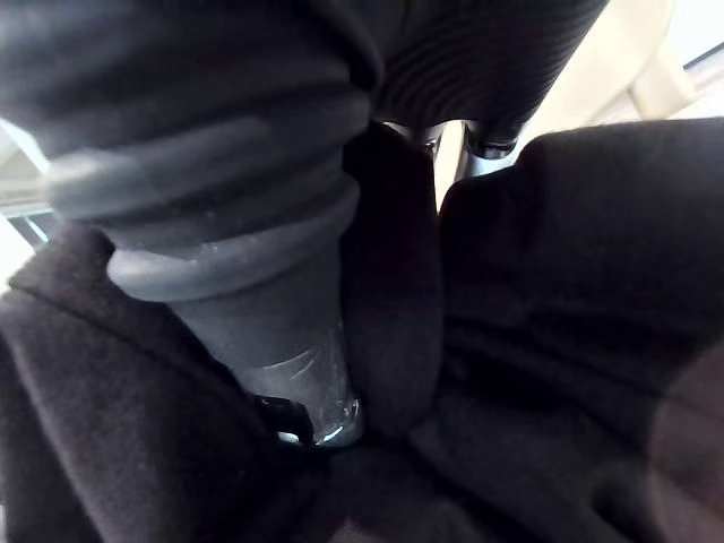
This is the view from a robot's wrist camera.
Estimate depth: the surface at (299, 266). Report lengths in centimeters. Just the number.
6.1

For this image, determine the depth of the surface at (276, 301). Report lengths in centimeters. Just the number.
6.1

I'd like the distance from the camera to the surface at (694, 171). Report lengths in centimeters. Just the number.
7.6

